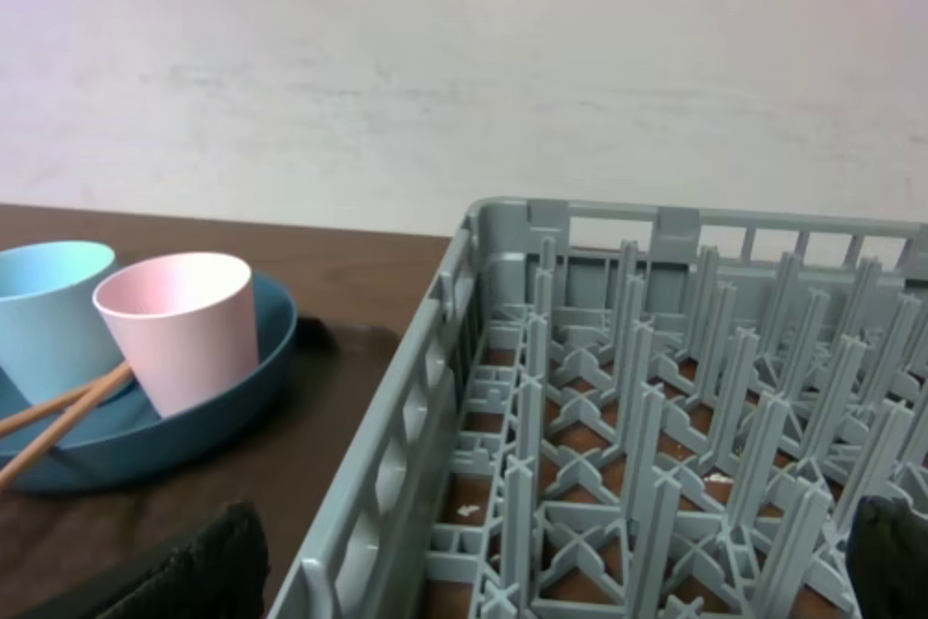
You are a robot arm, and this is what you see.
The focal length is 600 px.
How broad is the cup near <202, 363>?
Around 0.073 m across.
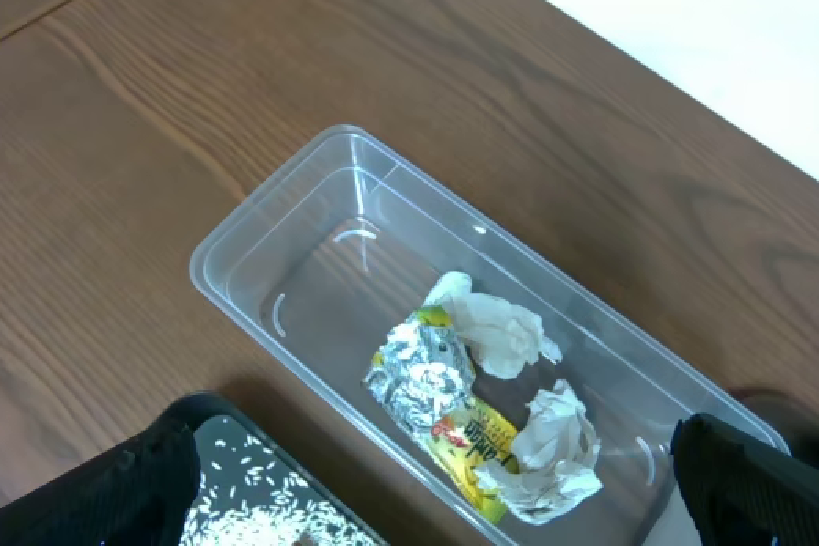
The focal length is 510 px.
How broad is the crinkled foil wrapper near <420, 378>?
Around 0.066 m across.
